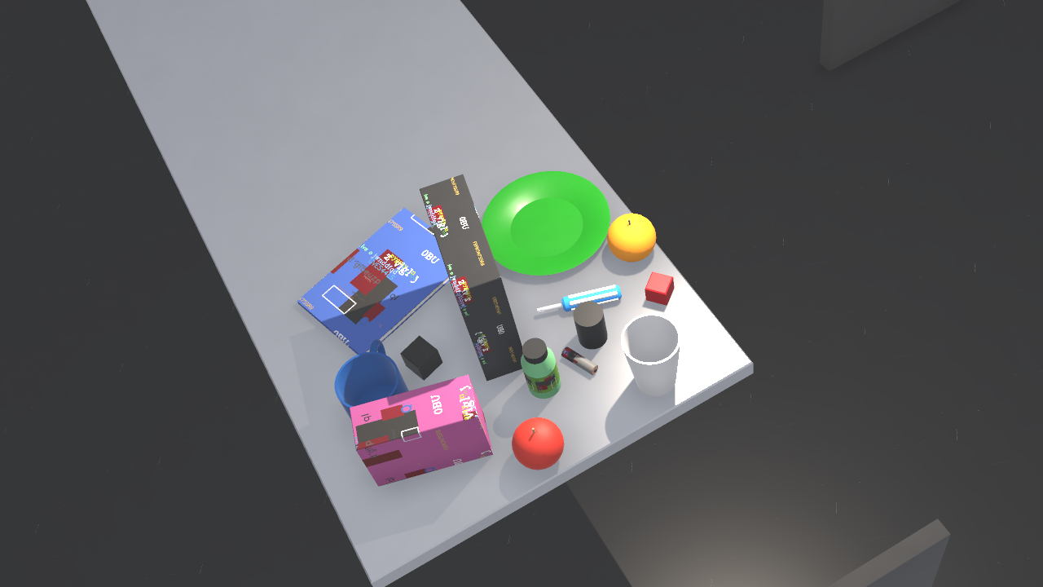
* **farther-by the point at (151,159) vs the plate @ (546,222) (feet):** 4.8
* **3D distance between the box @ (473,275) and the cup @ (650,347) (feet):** 0.9
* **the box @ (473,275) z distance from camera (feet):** 4.5
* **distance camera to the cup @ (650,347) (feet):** 4.9
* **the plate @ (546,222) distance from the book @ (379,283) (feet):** 0.8
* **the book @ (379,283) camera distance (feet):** 5.4
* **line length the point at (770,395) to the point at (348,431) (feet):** 3.9
